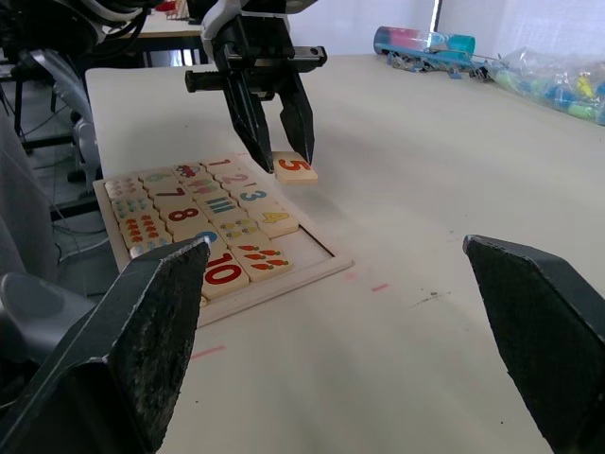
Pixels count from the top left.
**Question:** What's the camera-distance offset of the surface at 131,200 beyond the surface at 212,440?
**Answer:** 5.8 inches, approximately.

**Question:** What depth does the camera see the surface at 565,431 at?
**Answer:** It's 2.5 inches away.

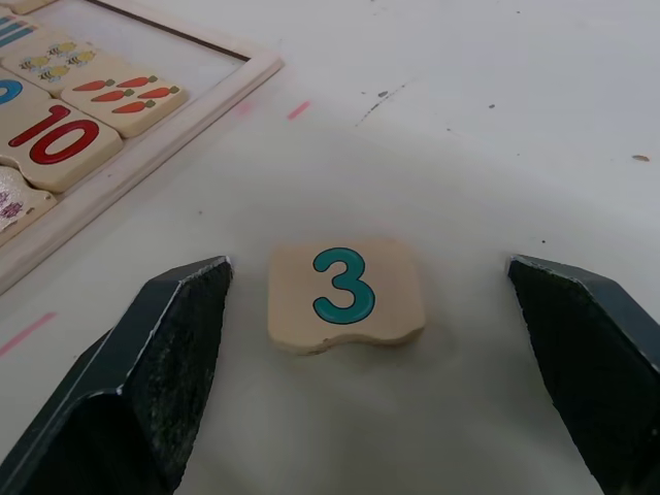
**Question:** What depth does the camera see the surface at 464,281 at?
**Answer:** It's 4.1 inches away.

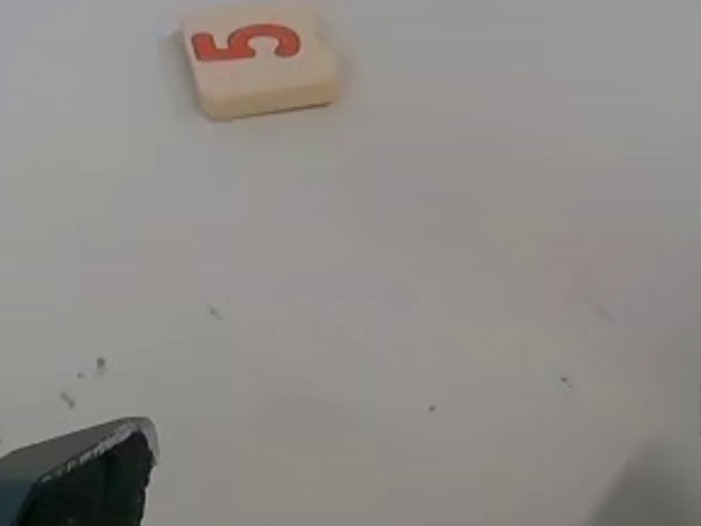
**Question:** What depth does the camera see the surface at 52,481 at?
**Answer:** It's 3.0 inches away.

